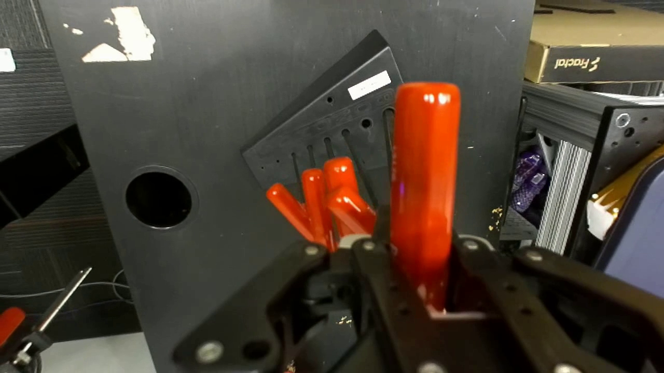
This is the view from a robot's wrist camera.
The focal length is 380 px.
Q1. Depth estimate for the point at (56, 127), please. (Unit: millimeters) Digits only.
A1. 1108

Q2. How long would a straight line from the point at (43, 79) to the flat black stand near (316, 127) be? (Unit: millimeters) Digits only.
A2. 1049

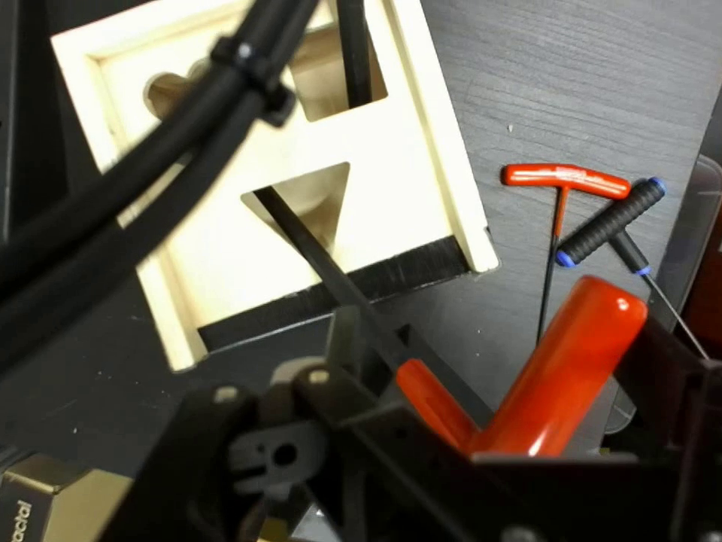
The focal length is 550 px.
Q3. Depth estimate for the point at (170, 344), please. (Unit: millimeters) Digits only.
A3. 225

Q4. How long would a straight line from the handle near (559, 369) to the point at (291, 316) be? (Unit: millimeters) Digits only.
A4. 120

